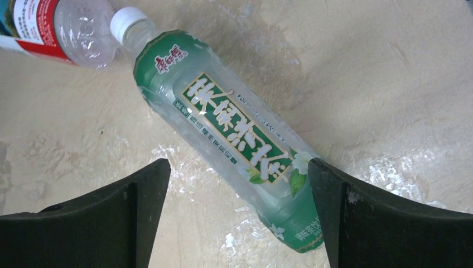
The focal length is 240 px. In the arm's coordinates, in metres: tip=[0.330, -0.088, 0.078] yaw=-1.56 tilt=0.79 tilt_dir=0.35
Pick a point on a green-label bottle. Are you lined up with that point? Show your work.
Green-label bottle: pixel (251, 148)
Going straight down, the gripper lands at: (238, 162)
Offset right in the picture ≈ 0.007 m
Offset up in the picture ≈ 0.009 m
Picture right, in the arm's axes = (cos(yaw), sin(yaw)) = (cos(-1.56), sin(-1.56)) = (0.011, -1.000)
Picture up, in the arm's axes = (-sin(yaw), cos(yaw)) = (1.000, 0.011)
Move = offset right × picture right + offset up × picture up = 0.007 × (0.011, -1.000) + 0.009 × (1.000, 0.011) = (0.009, -0.007) m
New position = tip + move = (0.330, -0.088) + (0.009, -0.007) = (0.339, -0.095) m
Distance to move = √(0.009² + (-0.007)²) = 0.011 m
Lined up (within 0.02 m)? 0.011 < 0.02, so yes
